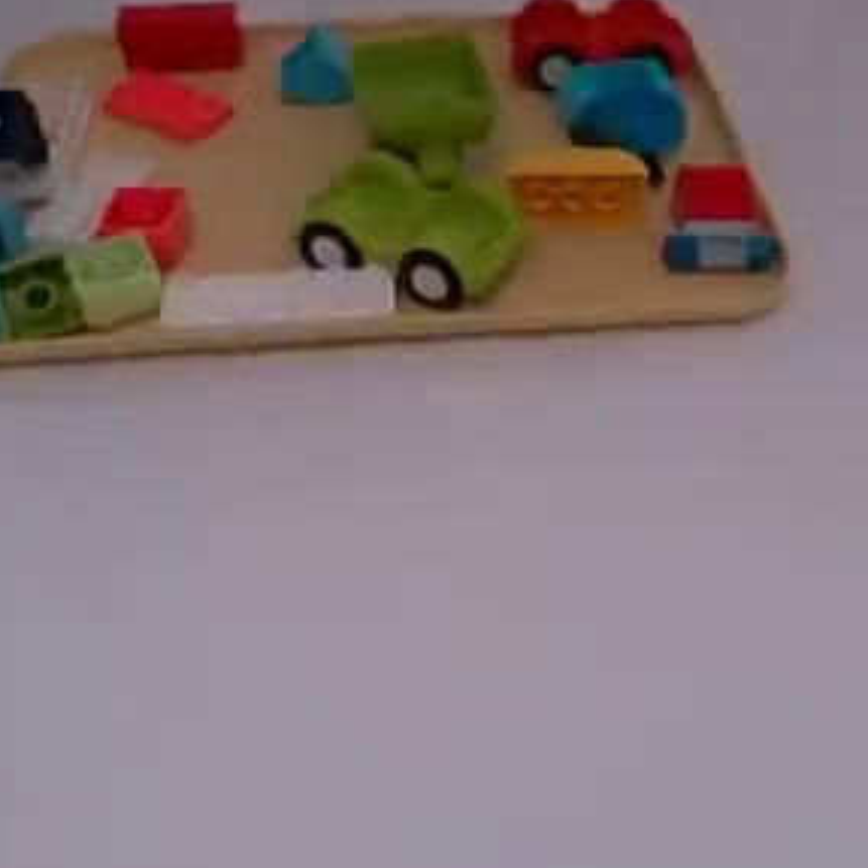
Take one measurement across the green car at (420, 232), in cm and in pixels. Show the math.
Actual size ~ 9.2 cm
Endpoints: (315, 197), (513, 263)
Size in pixels = sqrt((513 - 315)**2 + (263 - 197)**2) = 209 px
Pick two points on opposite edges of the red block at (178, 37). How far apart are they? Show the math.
Actual size ~ 6.6 cm
Endpoints: (119, 37), (243, 37)
Size in pixels = 243 - 119 = 124 px
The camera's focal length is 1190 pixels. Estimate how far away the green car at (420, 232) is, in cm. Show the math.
Distance = focal length * actual size / size in pixels = 1190 * 9.2 / 209 = 52.4 cm
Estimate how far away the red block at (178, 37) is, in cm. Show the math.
Distance = focal length * actual size / size in pixels = 1190 * 6.6 / 124 = 63.3 cm
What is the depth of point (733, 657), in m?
0.383
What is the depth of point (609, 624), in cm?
39.1
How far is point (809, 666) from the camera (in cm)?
38.0
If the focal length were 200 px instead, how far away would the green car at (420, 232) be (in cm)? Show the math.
Distance = focal length * actual size / size in pixels = 200 * 9.2 / 209 = 8.8 cm
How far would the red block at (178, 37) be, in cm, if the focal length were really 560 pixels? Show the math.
Distance = focal length * actual size / size in pixels = 560 * 6.6 / 124 = 29.8 cm
